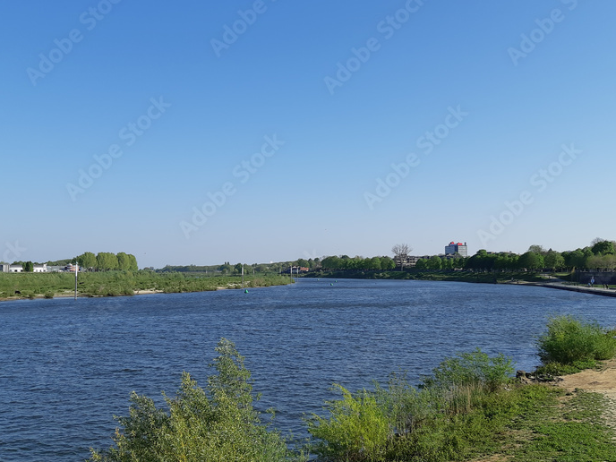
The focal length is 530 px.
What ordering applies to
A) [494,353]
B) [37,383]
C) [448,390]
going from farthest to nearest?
[494,353] > [37,383] > [448,390]

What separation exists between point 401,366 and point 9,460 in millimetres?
20118

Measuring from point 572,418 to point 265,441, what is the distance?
10.6 metres

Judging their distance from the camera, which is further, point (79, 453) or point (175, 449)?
point (79, 453)

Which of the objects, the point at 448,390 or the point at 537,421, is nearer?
the point at 537,421

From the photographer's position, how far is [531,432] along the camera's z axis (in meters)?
15.7

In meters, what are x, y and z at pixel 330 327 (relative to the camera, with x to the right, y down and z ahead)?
(2.31, 9.69, 53.44)

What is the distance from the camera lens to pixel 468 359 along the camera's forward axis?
22.2 metres

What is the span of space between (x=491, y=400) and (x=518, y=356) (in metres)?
15.4

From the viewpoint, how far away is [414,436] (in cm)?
1557

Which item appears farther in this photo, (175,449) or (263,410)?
(263,410)

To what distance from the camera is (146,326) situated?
186 ft

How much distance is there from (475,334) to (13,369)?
34592 millimetres

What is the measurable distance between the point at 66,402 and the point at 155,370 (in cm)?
720

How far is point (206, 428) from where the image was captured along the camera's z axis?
8649 mm

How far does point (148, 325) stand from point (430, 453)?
157 ft

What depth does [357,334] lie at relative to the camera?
47.1 m

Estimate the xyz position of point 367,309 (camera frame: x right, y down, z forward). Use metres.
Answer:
(8.67, 11.42, 77.18)

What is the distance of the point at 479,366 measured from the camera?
22.0 m

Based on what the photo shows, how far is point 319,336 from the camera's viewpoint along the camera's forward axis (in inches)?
1814

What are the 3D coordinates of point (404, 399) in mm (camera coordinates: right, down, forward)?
(3281, 5753, 18129)

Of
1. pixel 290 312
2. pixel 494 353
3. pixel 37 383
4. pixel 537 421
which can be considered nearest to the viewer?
pixel 537 421

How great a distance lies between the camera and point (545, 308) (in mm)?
72249
